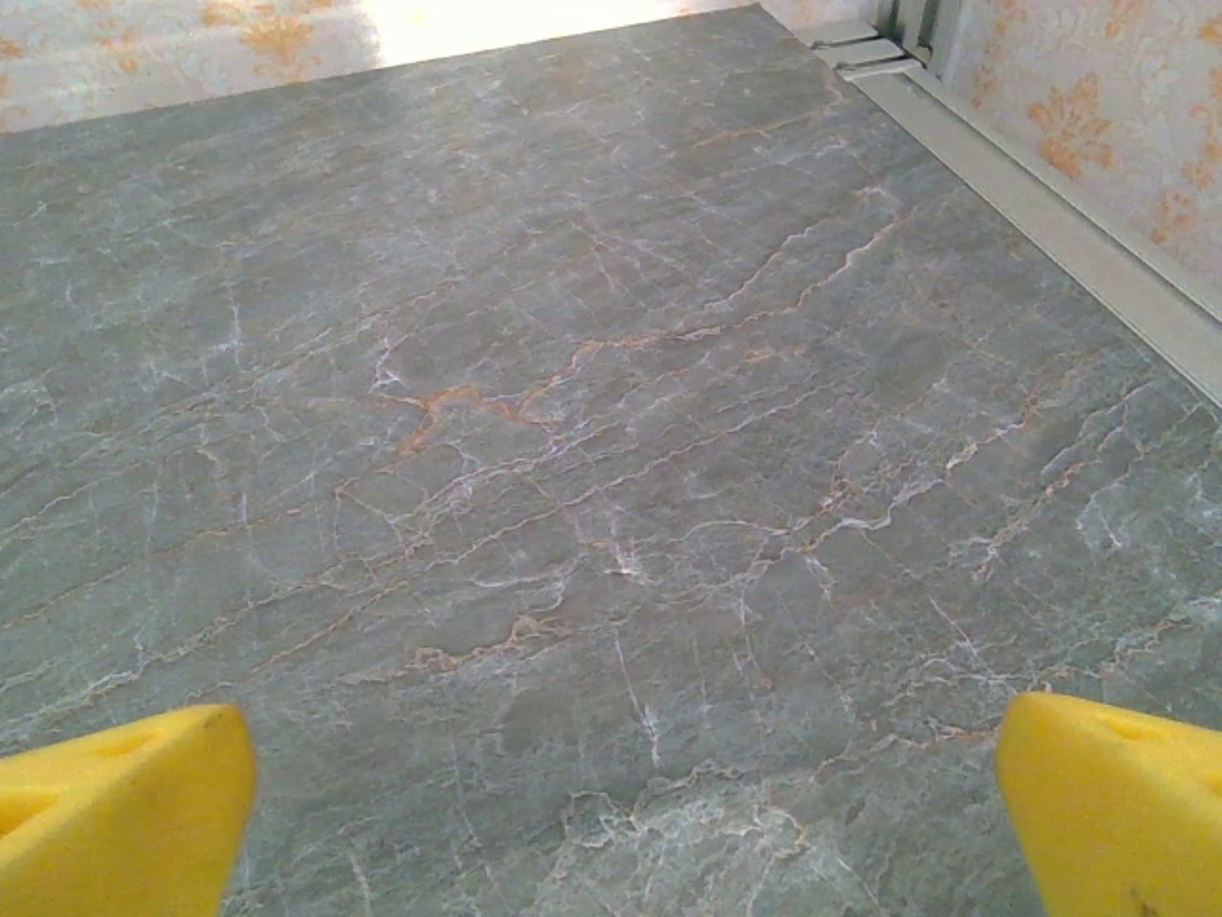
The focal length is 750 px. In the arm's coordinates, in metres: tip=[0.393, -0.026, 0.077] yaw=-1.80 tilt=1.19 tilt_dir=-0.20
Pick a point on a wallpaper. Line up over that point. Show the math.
Wallpaper: pixel (1104, 85)
Spot straight below the gripper: (646, 861)
Error right in the image ≈ 0.215 m
Error up in the image ≈ 0.307 m
Image right, in the arm's axes = (cos(yaw), sin(yaw)) = (cos(-1.80), sin(-1.80)) = (-0.227, -0.974)
Image up, in the arm's axes = (-sin(yaw), cos(yaw)) = (0.974, -0.227)
Move = error right × image right + error up × image up = 0.215 × (-0.227, -0.974) + 0.307 × (0.974, -0.227) = (0.250, -0.279) m
New position = tip + move = (0.393, -0.026) + (0.250, -0.279) = (0.643, -0.305) m
Distance to move = √(0.250² + (-0.279)²) = 0.375 m
Lined up to begin with (within 0.02 m)? 0.375 ≥ 0.02, so no
